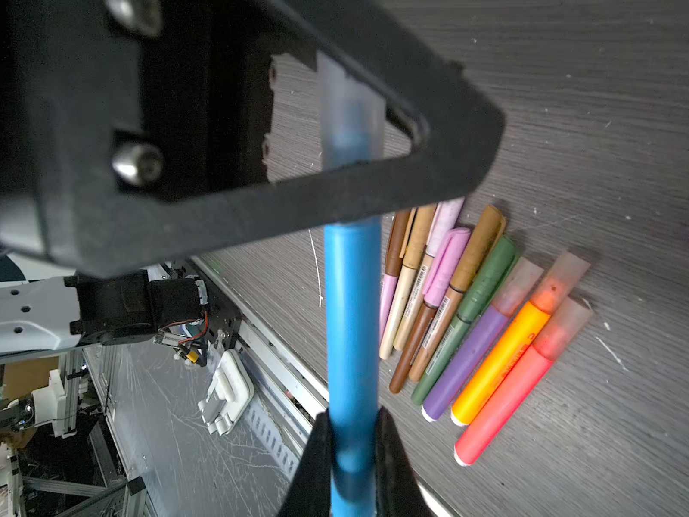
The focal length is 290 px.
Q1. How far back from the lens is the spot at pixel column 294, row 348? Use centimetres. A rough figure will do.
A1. In camera coordinates, the spot at pixel column 294, row 348 has a depth of 33 centimetres.

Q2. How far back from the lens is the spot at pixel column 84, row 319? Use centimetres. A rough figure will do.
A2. In camera coordinates, the spot at pixel column 84, row 319 has a depth of 31 centimetres.

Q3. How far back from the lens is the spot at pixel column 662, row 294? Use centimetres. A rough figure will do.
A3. In camera coordinates, the spot at pixel column 662, row 294 has a depth of 15 centimetres.

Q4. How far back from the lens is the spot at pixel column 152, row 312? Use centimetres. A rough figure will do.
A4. In camera coordinates, the spot at pixel column 152, row 312 has a depth of 37 centimetres.

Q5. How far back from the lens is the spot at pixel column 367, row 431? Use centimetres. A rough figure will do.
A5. In camera coordinates, the spot at pixel column 367, row 431 has a depth of 8 centimetres.

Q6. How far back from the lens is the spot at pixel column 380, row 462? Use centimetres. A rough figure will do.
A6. In camera coordinates, the spot at pixel column 380, row 462 has a depth of 7 centimetres.

